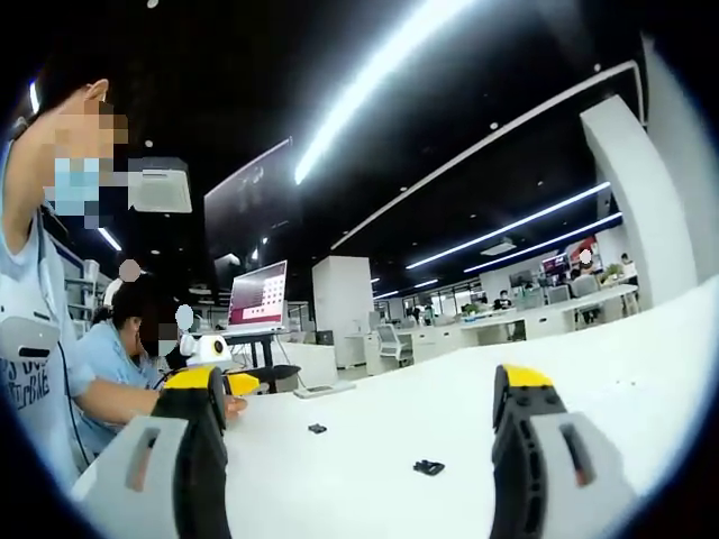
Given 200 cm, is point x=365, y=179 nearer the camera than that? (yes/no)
No

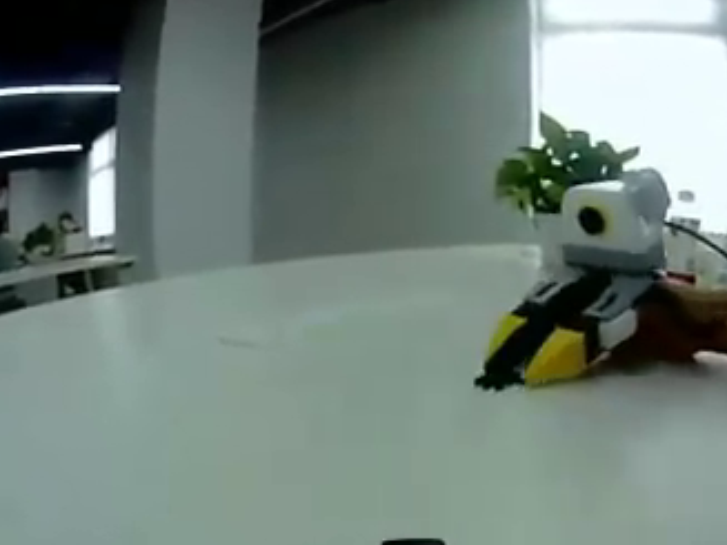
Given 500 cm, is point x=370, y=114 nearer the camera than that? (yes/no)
Yes

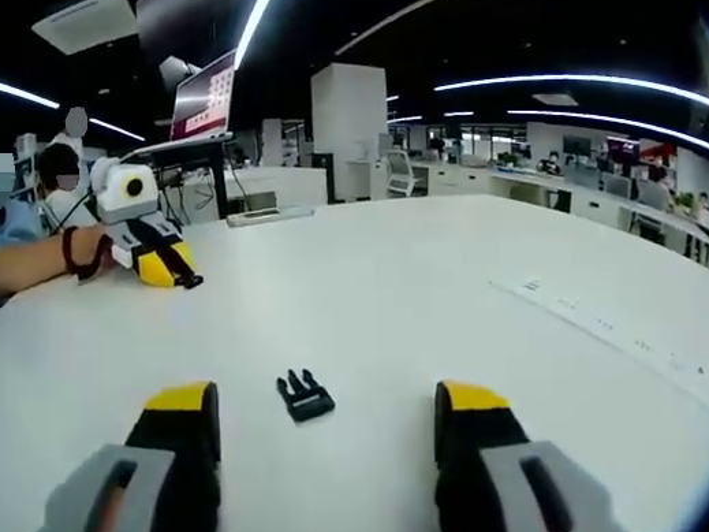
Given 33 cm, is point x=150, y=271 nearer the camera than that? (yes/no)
Yes

